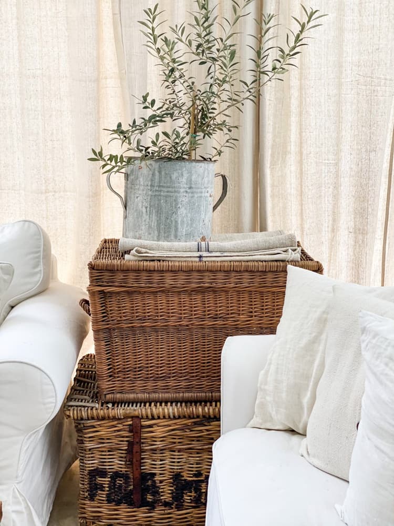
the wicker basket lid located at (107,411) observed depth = 2.58 metres
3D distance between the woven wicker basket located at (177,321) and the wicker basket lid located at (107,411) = 0.33 metres
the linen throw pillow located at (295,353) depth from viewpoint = 2.29 metres
